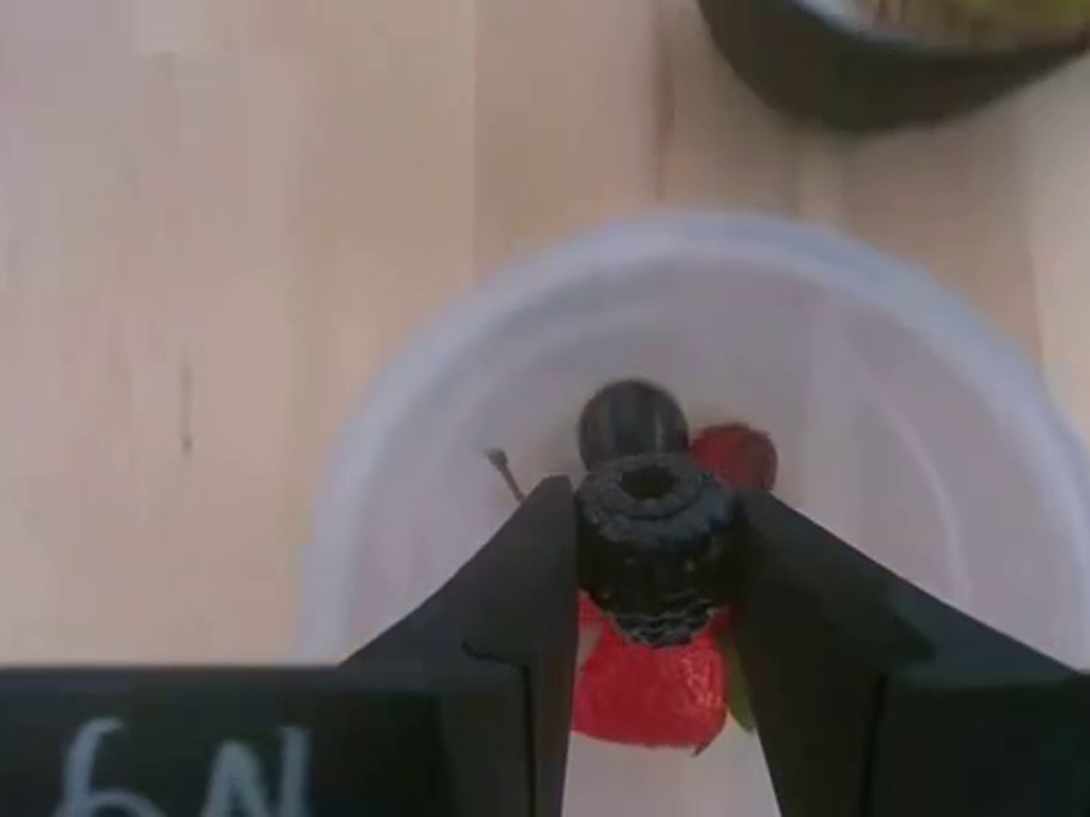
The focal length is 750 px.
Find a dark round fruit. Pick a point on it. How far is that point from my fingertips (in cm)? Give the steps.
Where the fingertips would meet: pixel (637, 538), depth ≈ 10.9 cm
Dark round fruit: pixel (655, 507), depth ≈ 9.3 cm
Ahead = object depth - fingertip depth = 9.3 - 10.9 = -1.6 cm
Right of the fingertips ≈ 0.1 cm
Down from the fingertips ≈ -0.7 cm
Total distance = √(ahead² + right² + down²) = √((-1.6)² + 0.1² + (-0.7)²) = 1.7 cm
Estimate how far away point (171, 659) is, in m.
0.177
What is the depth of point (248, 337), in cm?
18.4
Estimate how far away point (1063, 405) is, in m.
0.180
